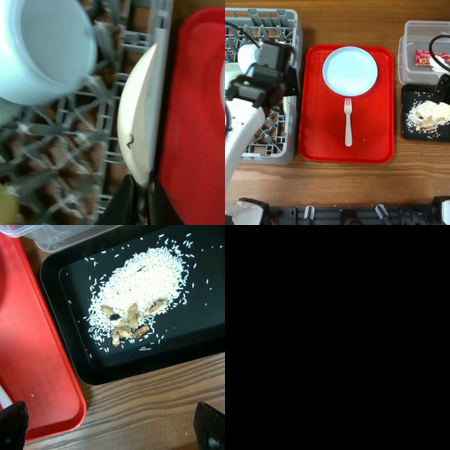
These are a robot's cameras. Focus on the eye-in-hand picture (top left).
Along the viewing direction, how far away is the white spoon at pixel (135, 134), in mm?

85 millimetres.

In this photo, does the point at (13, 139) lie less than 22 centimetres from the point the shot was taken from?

No.

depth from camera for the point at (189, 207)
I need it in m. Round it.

0.25 metres.

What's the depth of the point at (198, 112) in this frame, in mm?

261 millimetres.

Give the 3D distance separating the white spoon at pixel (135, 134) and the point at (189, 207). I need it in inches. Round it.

9 inches.

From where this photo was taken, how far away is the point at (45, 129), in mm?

218 millimetres.

